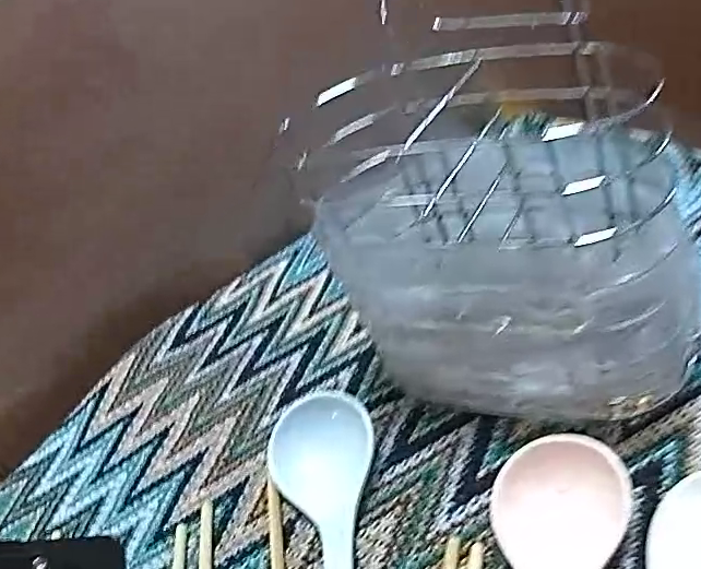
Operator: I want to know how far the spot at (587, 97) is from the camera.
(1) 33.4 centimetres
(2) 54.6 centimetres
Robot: 2
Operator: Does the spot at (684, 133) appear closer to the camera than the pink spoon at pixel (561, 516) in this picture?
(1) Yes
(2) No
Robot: 2
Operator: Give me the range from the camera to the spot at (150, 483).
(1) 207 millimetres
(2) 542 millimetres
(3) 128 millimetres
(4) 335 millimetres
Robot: 4
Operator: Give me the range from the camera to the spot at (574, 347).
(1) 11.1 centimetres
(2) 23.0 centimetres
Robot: 2
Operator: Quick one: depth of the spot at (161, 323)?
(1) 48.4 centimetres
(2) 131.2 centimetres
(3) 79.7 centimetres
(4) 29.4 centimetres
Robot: 1
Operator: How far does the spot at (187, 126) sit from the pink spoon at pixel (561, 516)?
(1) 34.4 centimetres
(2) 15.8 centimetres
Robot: 1
